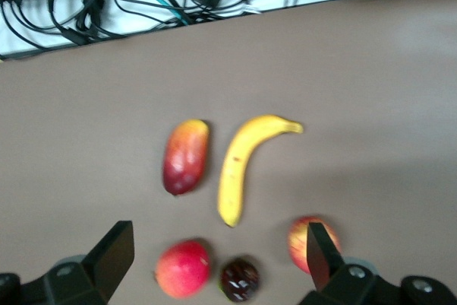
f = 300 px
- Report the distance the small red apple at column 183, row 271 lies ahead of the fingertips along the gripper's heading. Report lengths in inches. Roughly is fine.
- 9 inches
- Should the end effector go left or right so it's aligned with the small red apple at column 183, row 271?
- left
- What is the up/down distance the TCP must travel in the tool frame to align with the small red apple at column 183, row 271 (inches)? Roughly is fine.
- down 7 inches
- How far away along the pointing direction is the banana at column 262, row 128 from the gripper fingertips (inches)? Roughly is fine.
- 11 inches
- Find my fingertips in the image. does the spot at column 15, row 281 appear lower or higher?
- lower
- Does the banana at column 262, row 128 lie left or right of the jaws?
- right
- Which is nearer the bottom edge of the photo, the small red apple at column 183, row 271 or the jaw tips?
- the small red apple at column 183, row 271
